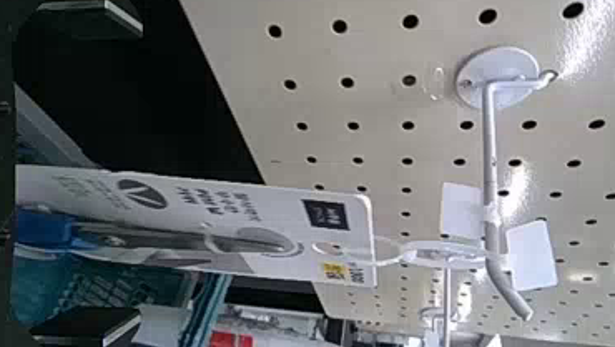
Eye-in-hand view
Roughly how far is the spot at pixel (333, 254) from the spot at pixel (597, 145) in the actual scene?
~15.3 cm
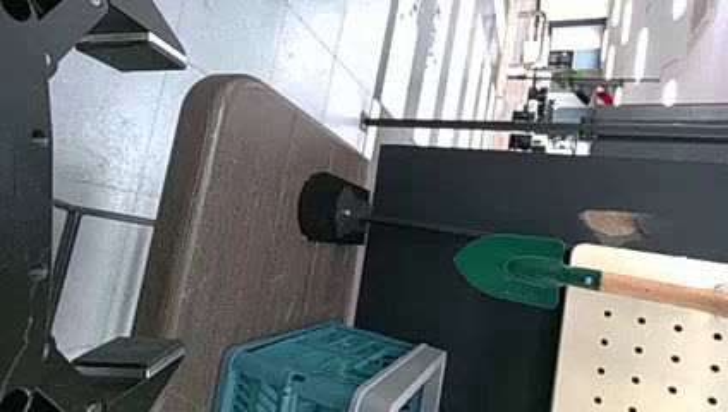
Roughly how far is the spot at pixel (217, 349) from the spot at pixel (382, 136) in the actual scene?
~195.6 cm
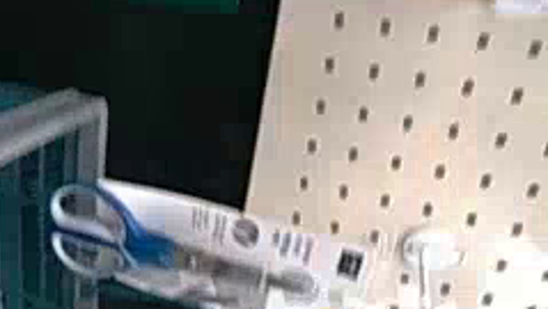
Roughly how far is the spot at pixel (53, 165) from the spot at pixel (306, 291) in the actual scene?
~21.9 cm
